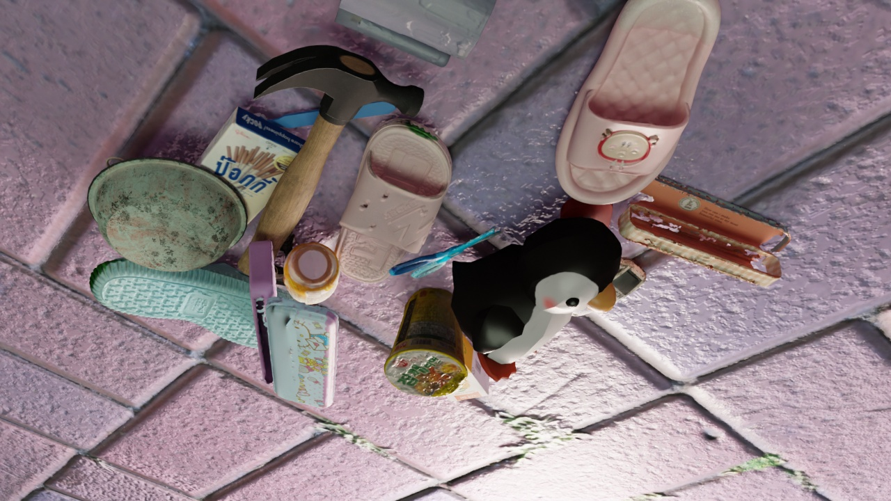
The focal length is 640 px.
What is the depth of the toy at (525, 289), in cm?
66.9
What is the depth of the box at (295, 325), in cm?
71.0
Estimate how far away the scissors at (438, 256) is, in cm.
70.3
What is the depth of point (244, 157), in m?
0.650
